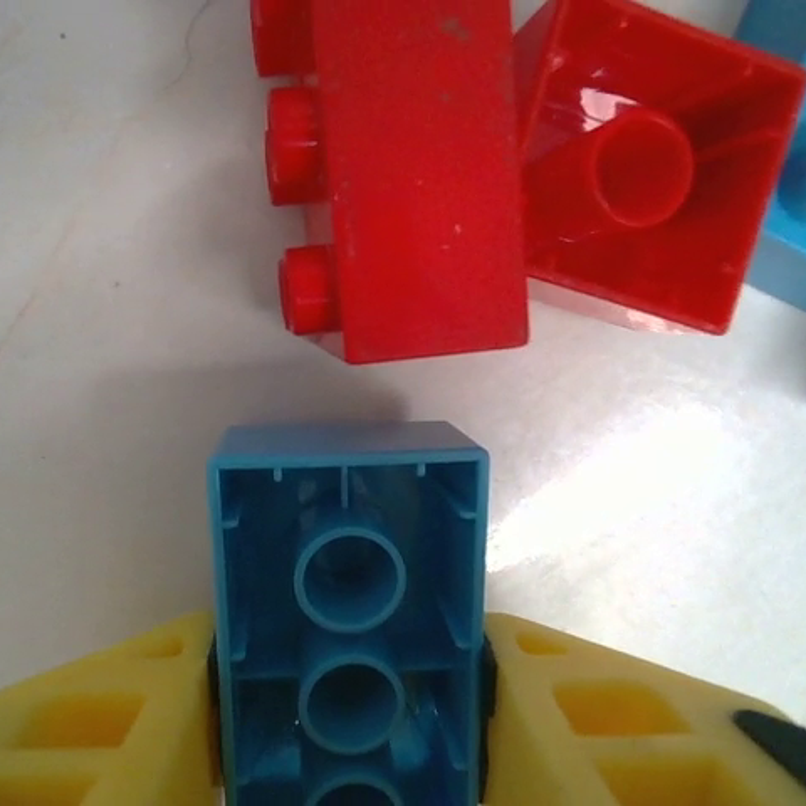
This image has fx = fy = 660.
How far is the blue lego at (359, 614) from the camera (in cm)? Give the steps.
Physical span ≈ 3.0 cm
Edge pixels: (219, 614), (482, 614)
Apparent span = 482 − 219 = 263 px
Distance = focal length × physical span / apparent span = 660 × 3.0 / 263 = 7.5 cm
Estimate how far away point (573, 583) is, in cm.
10.6
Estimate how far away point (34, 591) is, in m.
0.094
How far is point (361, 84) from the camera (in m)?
0.060
